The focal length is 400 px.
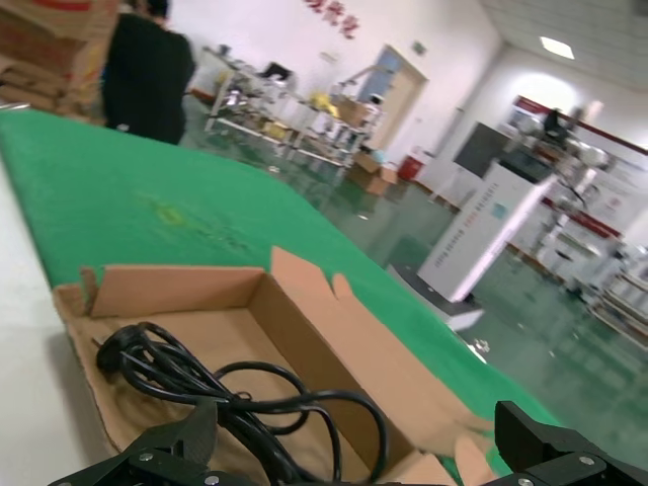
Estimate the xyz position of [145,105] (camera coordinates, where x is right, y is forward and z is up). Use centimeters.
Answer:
(-90.5, 197.0, 69.9)

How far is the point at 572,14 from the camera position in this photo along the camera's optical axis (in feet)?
16.834

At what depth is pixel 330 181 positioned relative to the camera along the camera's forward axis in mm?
4873

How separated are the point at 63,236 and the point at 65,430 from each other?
22.3 cm

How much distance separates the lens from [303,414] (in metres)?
0.317

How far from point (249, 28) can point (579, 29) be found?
4.400m

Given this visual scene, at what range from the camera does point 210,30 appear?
14.829 ft

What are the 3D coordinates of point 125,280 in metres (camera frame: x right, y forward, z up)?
(-0.167, 0.328, -0.030)

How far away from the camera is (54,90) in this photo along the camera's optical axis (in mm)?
1358

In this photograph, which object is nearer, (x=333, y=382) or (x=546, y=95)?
(x=333, y=382)

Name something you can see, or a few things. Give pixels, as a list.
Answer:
- box floor [112,400]

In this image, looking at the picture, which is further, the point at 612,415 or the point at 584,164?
the point at 612,415

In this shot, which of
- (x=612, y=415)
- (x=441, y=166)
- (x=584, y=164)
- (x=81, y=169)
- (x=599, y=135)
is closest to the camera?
(x=81, y=169)

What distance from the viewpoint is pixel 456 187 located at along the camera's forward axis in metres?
6.792

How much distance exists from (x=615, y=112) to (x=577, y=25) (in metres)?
1.361

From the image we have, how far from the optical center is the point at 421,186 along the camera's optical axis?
6.831m

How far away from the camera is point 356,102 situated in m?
4.998

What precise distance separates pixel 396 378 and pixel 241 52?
5147 mm
